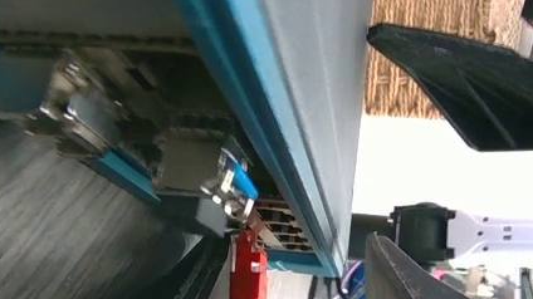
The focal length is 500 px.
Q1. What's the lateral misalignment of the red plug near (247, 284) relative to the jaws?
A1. 1.4 centimeters to the left

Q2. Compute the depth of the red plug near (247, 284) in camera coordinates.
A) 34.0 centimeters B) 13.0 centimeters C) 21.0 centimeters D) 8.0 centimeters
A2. B

